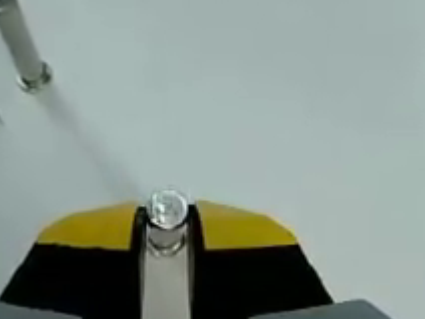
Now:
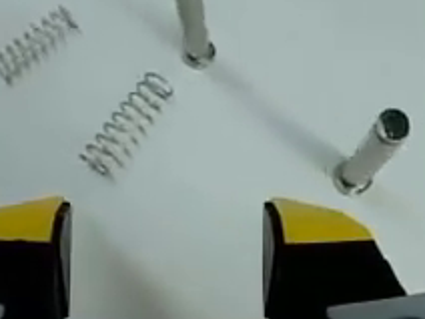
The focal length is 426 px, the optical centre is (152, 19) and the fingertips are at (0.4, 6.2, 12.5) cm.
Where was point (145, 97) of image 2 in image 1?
out of view
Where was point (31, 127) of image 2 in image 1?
out of view
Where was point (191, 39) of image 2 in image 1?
[21, 62]
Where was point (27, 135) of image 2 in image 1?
out of view
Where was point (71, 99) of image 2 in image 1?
out of view
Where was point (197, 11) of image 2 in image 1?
[23, 35]
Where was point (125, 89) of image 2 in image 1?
out of view
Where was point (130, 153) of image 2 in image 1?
out of view
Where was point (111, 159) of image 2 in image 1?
out of view
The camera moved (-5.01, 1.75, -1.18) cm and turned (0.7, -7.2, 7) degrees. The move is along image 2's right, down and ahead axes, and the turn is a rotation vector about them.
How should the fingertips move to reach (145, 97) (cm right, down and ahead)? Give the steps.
In image 1: out of view, so can't triangulate
Depth by eye ~ 20.1 cm
Right of the camera = (x - centre x) * depth / focal length = (145 - 152) * 20.1 / 426 = -0.3 cm
Down from the camera = (y - centre y) * depth / focal length = (97 - 19) * 20.1 / 426 = 3.7 cm
Offset = (right, down, depth) - fingertips = (-0.3, 3.7, 20.1) - (0.4, 6.2, 12.5) = (-0.7, -2.5, 7.6) cm
Is that point where the fingertips would close? no
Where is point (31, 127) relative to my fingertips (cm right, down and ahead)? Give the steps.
In image 1: out of view, so can't triangulate
Depth by eye ~ 20.1 cm
Right of the camera ~ -6.1 cm
Down from the camera ~ 5.4 cm
Offset = (right, down, depth) - fingertips = (-6.1, 5.4, 20.1) - (0.4, 6.2, 12.5) = (-6.5, -0.8, 7.6) cm
Is that point where the fingertips would close? no
